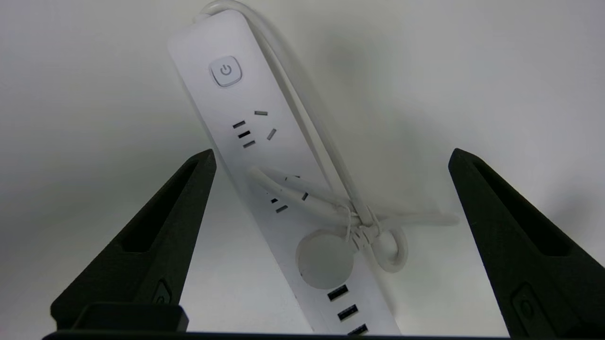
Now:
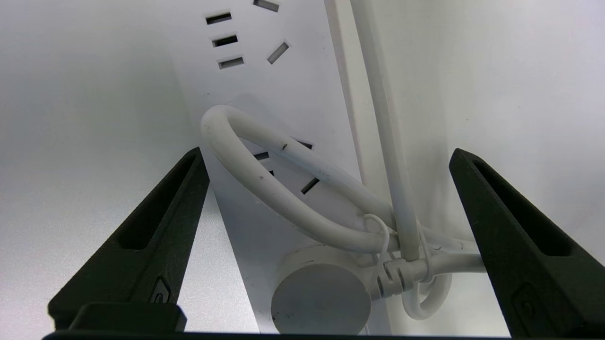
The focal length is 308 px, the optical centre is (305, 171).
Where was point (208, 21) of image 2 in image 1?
[234, 126]
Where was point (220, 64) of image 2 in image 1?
[243, 146]
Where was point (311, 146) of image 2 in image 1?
[299, 177]
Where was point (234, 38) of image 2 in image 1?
[248, 132]
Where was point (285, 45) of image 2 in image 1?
[274, 129]
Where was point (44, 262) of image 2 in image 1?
hidden
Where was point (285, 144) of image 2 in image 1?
[286, 177]
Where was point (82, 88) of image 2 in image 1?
[163, 177]
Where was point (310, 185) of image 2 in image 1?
[305, 196]
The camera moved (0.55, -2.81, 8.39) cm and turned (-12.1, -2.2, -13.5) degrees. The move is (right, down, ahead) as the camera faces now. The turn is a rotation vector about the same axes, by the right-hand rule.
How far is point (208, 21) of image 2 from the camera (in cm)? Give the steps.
Match in image 1: (234, 126)
Lens distortion: small
Corrected for the turn = (234, 126) rotated by (12.1, 2.2, 13.5) degrees = (263, 42)
Disparity in x = 263 - 208 = 55 px
Pixels from centre = 263 - 305 = -42 px
Depth = (focal length · move right - pixels from centre · move ahead) / disparity = (308 · 0.55 - (-42) · 8.39) / 55 = (169.4 - (-352.38)) / 55 = 521.78 / 55 = 9.5 cm
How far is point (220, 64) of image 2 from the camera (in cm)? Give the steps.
Match in image 1: (243, 146)
Lens distortion: small
Corrected for the turn = (243, 146) rotated by (12.1, 2.2, 13.5) degrees = (268, 66)
Disparity in x = 268 - 220 = 48 px
Pixels from centre = 268 - 305 = -37 px
Depth = (focal length · move right - pixels from centre · move ahead) / disparity = (308 · 0.55 - (-37) · 8.39) / 48 = (169.4 - (-310.43)) / 48 = 479.83 / 48 = 10.0 cm
